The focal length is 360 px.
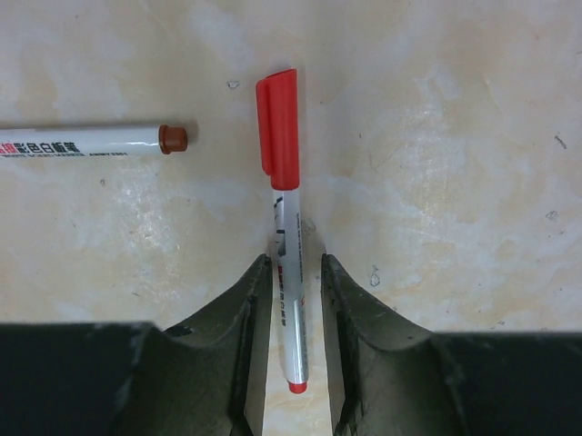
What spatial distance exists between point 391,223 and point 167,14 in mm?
113

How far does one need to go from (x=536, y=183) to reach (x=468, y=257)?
40 mm

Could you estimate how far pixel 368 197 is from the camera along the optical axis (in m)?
0.143

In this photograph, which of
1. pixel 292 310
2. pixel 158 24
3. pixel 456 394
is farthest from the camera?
pixel 292 310

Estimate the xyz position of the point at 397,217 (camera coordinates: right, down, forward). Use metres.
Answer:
(0.042, 0.000, 0.147)

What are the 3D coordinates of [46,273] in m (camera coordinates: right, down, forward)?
(-0.108, 0.024, 0.152)

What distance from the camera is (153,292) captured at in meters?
0.156

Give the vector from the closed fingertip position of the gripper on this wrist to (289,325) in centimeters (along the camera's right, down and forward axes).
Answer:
(-0.4, 2.6, 0.2)

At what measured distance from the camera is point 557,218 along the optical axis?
0.148 meters

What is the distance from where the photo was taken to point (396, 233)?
149 millimetres

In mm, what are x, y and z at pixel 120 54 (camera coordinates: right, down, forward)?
(-62, -58, 124)

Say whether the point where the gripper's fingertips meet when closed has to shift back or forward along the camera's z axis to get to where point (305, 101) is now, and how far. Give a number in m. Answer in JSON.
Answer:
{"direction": "back", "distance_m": 0.019}

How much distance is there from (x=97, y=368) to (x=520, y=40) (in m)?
0.155

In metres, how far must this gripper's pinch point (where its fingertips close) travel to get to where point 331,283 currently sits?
0.039

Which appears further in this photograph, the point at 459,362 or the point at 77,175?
the point at 77,175

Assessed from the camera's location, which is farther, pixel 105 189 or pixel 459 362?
pixel 105 189

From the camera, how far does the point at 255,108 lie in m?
0.131

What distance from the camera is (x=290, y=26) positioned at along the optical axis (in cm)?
12.2

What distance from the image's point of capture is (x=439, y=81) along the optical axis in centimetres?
12.9

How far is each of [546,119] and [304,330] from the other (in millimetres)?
128

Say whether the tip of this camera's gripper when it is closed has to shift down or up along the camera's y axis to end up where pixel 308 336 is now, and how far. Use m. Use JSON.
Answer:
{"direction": "down", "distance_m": 0.036}

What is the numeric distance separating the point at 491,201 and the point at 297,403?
13.4 cm

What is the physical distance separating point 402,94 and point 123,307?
0.148 meters

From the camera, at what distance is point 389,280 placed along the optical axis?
0.156m

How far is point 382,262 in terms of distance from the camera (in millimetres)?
153

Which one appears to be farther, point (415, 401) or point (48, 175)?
point (48, 175)

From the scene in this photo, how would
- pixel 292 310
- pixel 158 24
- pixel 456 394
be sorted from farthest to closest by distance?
pixel 292 310
pixel 158 24
pixel 456 394
